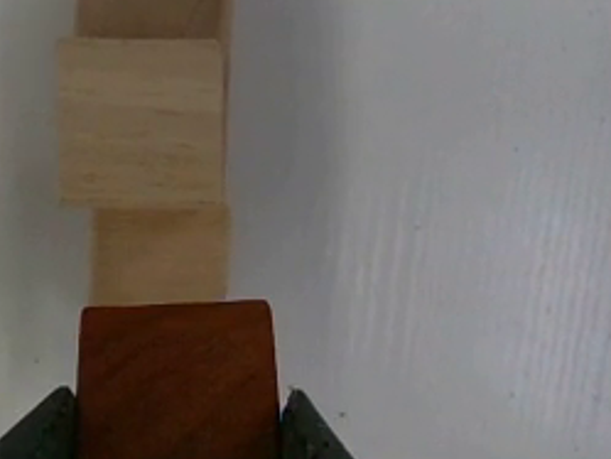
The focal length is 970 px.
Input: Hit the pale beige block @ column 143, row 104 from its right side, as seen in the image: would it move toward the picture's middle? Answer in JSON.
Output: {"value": "no"}
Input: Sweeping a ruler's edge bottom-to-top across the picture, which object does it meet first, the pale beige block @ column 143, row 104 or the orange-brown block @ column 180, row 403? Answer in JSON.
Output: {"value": "the orange-brown block"}
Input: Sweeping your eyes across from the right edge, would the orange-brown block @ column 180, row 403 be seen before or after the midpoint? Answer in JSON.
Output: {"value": "after"}
